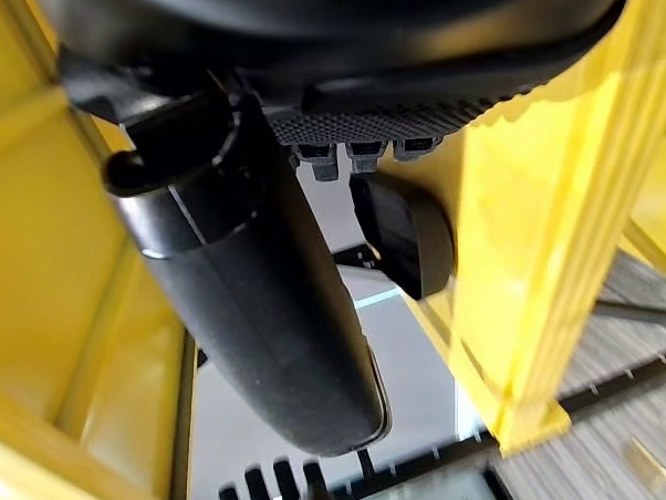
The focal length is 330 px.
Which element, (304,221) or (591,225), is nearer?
(304,221)

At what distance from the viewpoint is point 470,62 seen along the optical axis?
2.11 inches

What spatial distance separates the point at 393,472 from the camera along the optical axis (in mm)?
463

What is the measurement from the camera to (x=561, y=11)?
51mm

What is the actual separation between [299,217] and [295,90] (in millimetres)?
20

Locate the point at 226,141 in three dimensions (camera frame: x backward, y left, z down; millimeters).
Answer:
(-50, 16, -16)

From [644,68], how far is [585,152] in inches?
1.43

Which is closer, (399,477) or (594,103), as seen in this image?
(594,103)

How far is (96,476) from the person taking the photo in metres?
0.224

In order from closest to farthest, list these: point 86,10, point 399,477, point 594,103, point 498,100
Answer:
point 86,10
point 498,100
point 594,103
point 399,477

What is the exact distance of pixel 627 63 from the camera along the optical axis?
0.133m

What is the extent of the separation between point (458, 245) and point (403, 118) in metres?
0.279

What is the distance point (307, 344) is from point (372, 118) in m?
0.047

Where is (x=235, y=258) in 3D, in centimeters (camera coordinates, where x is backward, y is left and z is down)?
(-5.2, 1.5, 0.1)

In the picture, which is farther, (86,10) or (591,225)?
(591,225)

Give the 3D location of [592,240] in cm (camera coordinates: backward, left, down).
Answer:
(-18.5, -14.4, -0.5)

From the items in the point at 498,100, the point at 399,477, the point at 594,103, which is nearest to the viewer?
the point at 498,100

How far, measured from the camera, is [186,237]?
0.161 ft

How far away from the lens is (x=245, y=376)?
0.064m

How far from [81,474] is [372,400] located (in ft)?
0.816

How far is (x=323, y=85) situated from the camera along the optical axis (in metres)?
0.054

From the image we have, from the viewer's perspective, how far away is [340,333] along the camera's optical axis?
2.61 inches

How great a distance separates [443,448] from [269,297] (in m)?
0.540
